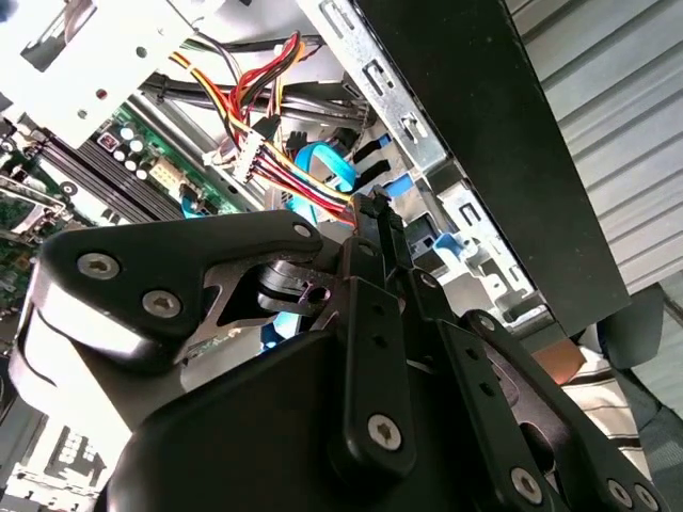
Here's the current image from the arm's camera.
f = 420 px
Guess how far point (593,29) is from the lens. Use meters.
About 0.295 meters.

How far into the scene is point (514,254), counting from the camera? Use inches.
About 7.5 inches.

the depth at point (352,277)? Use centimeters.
About 10.0 centimeters.

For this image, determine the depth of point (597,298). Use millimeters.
About 206 millimeters.

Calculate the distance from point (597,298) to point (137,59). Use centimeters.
About 22.0 centimeters.

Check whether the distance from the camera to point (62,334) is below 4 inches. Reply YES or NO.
YES.

